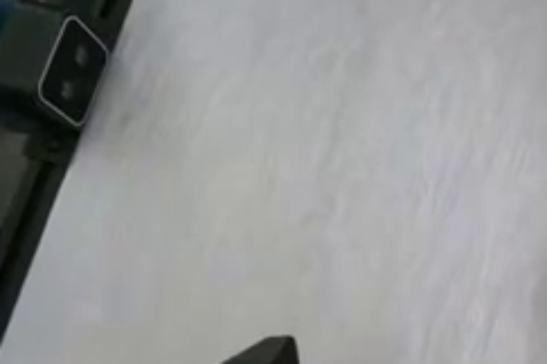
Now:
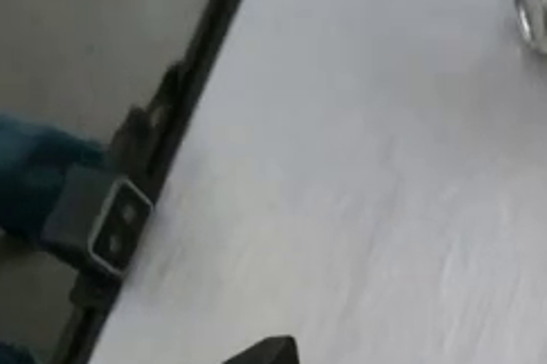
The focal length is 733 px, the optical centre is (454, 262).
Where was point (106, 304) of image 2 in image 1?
[64, 158]
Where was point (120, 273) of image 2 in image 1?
[76, 123]
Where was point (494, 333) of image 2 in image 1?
[472, 194]
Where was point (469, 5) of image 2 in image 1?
out of view
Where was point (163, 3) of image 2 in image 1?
out of view
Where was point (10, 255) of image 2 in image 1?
out of view
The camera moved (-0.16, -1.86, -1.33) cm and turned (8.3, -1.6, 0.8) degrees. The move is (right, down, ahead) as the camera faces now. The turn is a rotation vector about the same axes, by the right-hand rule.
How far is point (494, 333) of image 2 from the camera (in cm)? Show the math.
Same point in image 1: (472, 194)
Lens distortion: small
With the camera's turn undone = (472, 194) rotated by (-8.3, 1.6, -0.8) degrees = (492, 300)
Disparity in y = 300 − 333 = -33 px
Pixels from centre = 300 − 262 = 38 px
Depth = (focal length × move down − pixels from centre × move ahead) ÷ disparity = (733 × (-1.86) − 38 × (-1.33)) ÷ (-33) = (-1363.38 − (-50.54)) ÷ (-33) = -1312.84 ÷ (-33) = 39.8 cm
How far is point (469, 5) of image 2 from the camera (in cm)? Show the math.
Same point in image 1: out of view, so can't triangulate
Estimated depth ≈ 45.0 cm
